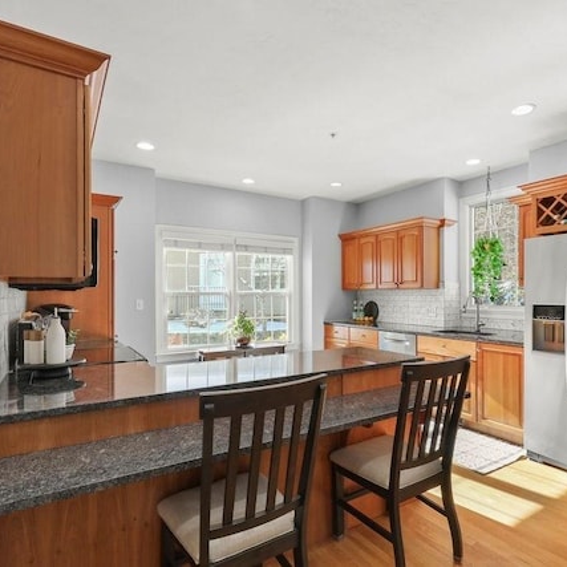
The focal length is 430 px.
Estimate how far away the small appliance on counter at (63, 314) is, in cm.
329.9
